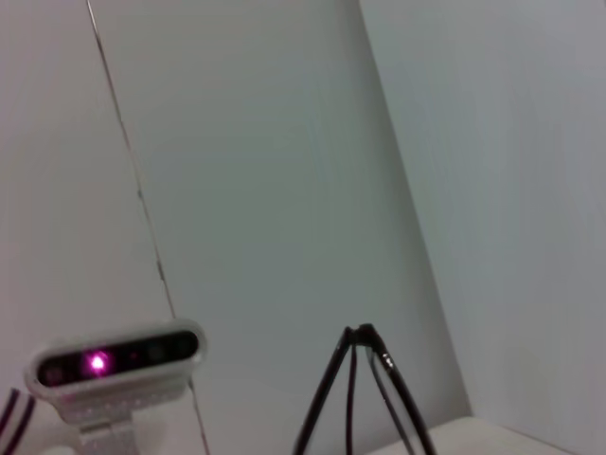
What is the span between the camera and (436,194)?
2.448 ft

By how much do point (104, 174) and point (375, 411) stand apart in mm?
471

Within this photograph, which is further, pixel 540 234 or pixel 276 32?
pixel 276 32

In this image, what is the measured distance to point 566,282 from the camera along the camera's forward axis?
1.847 feet

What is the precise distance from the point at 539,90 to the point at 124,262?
1.597ft

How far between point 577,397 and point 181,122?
546mm

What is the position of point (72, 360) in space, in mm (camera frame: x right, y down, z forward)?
(-108, 60, 264)

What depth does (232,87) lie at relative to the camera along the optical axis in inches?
29.01

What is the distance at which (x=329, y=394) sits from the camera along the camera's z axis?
2.521 ft

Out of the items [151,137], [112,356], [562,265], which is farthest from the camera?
[151,137]

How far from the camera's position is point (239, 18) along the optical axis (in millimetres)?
743

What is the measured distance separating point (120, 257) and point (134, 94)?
197mm

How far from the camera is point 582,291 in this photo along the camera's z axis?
0.546m

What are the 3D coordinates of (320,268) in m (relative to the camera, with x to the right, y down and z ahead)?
(0.015, 0.053, 0.767)

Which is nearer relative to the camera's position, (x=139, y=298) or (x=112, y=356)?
(x=112, y=356)

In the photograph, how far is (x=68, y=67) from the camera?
0.673m

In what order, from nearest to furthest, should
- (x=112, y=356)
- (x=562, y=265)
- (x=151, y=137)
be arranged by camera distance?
(x=112, y=356), (x=562, y=265), (x=151, y=137)

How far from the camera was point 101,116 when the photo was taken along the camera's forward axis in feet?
2.239

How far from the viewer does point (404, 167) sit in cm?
79.9

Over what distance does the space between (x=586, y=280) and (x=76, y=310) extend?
0.543m

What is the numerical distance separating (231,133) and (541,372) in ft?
1.527

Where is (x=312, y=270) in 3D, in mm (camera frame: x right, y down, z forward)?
(4, 56, 763)
